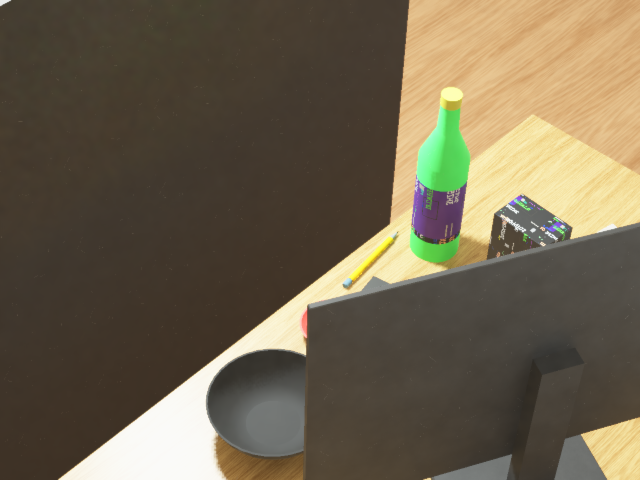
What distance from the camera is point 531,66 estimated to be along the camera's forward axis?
369.7 cm

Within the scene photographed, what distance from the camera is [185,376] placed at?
2.473 metres

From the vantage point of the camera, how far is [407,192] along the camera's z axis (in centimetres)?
333.1

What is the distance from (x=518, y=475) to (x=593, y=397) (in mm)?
137

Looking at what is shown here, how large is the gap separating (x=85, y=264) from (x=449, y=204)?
570 mm

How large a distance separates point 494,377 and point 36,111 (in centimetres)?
71.9

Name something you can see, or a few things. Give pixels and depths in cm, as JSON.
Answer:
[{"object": "bottle", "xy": [441, 185], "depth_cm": 192.8}, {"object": "bowl", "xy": [260, 403], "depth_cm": 184.2}]

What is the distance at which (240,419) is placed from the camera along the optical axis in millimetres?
1821

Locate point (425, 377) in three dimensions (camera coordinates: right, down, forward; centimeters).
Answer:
(11.9, 15.6, 150.7)

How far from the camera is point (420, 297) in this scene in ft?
4.598

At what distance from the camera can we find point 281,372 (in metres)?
1.855

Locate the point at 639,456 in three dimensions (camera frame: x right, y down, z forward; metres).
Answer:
(0.432, 0.292, 1.800)

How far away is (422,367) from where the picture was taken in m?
1.492

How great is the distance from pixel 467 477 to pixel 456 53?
7.053 feet

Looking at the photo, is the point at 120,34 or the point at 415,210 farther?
the point at 415,210

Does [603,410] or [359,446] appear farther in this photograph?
[603,410]

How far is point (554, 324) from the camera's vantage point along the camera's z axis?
1.521m

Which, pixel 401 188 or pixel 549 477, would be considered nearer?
pixel 549 477
